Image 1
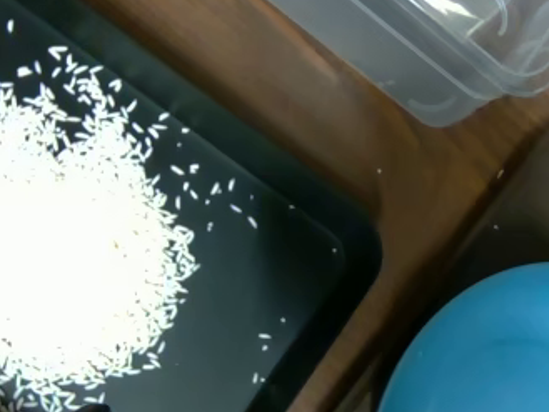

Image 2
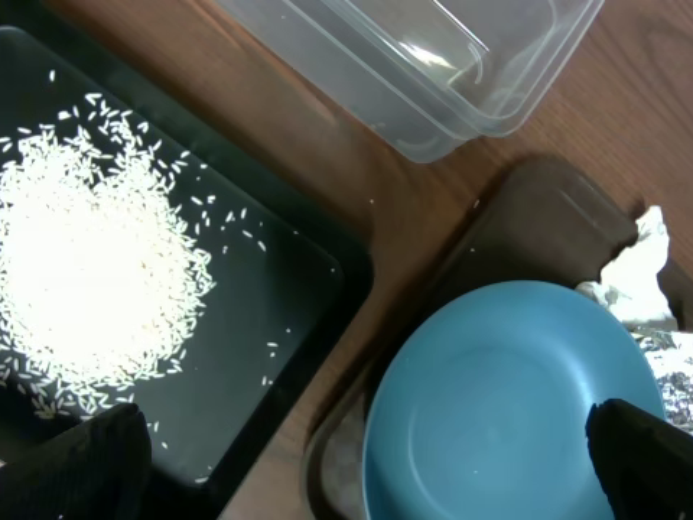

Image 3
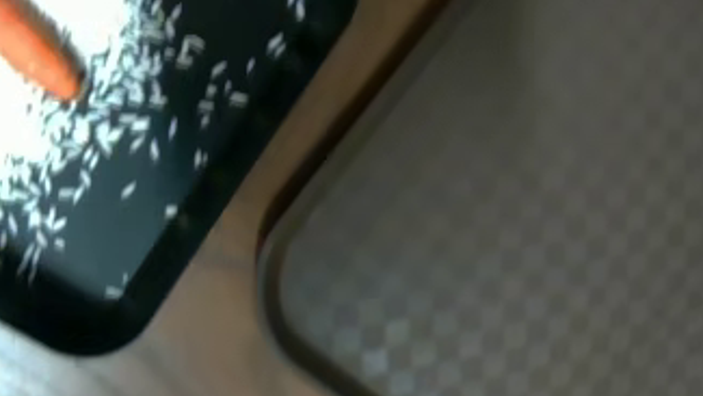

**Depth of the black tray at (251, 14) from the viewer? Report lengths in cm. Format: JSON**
{"value_cm": 29.9}

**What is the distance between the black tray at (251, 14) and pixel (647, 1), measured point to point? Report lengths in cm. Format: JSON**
{"value_cm": 20.1}

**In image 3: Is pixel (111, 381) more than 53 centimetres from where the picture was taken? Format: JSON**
{"value": false}

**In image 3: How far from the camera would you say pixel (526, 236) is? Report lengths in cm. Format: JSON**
{"value_cm": 34.8}

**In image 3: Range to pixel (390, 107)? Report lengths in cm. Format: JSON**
{"value_cm": 32.2}

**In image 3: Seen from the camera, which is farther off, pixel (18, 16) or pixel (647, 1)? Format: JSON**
{"value": "pixel (647, 1)"}

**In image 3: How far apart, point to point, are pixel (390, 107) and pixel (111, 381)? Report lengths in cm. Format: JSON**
{"value_cm": 17.0}

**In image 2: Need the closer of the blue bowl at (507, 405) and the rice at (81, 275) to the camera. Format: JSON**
{"value": "rice"}

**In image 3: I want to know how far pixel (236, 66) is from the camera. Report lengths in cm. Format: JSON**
{"value_cm": 29.8}

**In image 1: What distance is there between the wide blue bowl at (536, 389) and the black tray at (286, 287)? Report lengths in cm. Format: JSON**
{"value_cm": 15.8}

